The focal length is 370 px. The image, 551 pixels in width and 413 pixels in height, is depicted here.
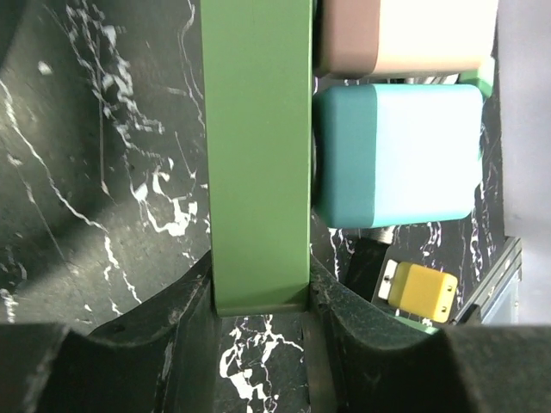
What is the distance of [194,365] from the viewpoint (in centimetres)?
8.8

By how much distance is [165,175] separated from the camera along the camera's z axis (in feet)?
0.697

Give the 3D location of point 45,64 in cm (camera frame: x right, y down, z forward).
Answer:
(-10.5, -6.5, 16.7)

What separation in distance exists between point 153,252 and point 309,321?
0.131 m

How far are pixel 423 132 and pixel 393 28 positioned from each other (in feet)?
0.092

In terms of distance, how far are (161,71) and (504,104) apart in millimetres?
560

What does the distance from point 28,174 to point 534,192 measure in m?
0.702

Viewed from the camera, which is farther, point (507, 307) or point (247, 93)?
point (507, 307)

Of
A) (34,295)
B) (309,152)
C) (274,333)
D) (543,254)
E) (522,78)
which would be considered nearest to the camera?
(309,152)

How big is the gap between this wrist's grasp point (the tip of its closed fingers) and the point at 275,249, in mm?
45

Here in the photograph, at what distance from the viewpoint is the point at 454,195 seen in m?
0.109

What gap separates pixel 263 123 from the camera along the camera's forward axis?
0.317 feet

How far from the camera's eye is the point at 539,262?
2.186 feet

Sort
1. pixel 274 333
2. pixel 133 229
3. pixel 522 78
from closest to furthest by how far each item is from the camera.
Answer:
1. pixel 133 229
2. pixel 274 333
3. pixel 522 78

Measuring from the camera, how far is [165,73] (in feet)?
0.674

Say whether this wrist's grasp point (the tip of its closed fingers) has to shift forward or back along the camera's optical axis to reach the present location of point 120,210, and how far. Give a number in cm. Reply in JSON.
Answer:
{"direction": "forward", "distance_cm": 4.8}

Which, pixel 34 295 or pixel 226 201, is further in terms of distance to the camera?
pixel 34 295

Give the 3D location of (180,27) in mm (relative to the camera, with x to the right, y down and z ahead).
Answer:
(-54, -101, 208)

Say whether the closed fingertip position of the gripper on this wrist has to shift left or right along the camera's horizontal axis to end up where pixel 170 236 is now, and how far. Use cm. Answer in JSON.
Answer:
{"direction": "left", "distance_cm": 5.6}

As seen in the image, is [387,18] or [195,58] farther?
[195,58]

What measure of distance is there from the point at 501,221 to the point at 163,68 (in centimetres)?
60.7

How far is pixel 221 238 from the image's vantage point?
10.4cm

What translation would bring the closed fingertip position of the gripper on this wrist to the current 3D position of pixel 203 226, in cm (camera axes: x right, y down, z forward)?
(-3.9, -0.6, 8.4)

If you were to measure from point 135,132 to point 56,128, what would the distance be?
3.8cm

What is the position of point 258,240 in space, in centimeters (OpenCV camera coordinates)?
(-0.5, 1.0, 10.4)

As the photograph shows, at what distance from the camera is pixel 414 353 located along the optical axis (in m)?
0.041

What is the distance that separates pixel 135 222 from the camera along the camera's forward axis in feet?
0.667
